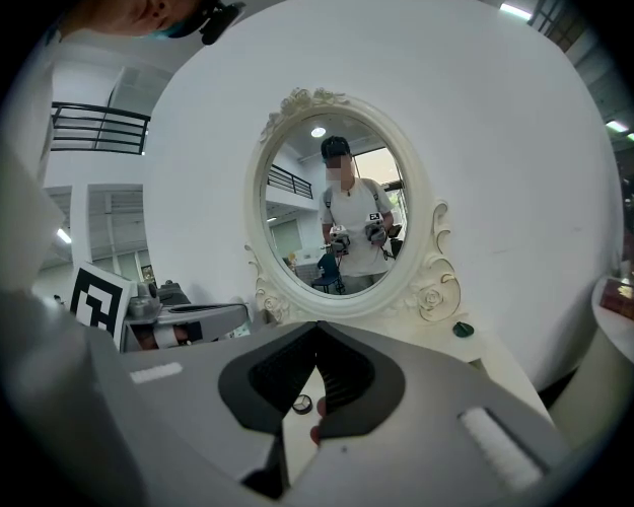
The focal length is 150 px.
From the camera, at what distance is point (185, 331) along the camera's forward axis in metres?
0.108

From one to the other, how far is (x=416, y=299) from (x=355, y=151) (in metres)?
0.433

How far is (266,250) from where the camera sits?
0.511 meters

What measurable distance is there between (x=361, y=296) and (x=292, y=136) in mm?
542

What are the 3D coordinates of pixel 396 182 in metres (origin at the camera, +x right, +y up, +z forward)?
(0.203, 0.183, 0.346)

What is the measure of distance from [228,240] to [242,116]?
0.490m

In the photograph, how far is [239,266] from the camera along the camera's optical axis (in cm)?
56.0

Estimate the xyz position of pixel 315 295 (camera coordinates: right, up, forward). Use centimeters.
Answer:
(-0.3, -13.5, 48.5)

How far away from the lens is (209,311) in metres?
0.136

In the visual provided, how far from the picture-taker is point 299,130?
0.407 metres

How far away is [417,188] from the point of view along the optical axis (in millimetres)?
296

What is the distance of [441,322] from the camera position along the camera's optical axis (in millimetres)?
327

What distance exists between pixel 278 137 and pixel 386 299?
0.589m

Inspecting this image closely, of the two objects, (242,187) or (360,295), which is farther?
(242,187)

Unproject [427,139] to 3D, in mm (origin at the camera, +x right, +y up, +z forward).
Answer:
(275, 282, 275)

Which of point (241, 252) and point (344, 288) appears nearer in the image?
point (344, 288)

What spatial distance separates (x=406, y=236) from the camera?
1.126ft

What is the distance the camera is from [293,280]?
1.680 ft

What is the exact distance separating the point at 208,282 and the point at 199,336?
2.309 feet

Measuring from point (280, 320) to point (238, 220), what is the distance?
0.398 m
